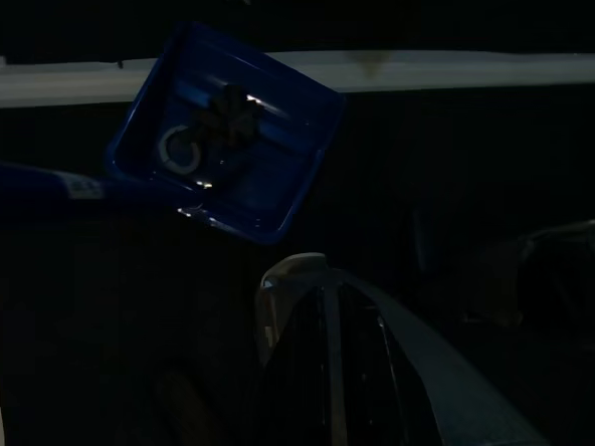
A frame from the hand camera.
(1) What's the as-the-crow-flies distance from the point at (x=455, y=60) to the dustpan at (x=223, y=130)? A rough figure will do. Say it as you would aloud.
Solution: twenty-seven centimetres
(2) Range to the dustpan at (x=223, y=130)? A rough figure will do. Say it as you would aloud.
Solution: forty-one centimetres
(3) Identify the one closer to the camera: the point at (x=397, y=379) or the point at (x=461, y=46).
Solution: the point at (x=397, y=379)
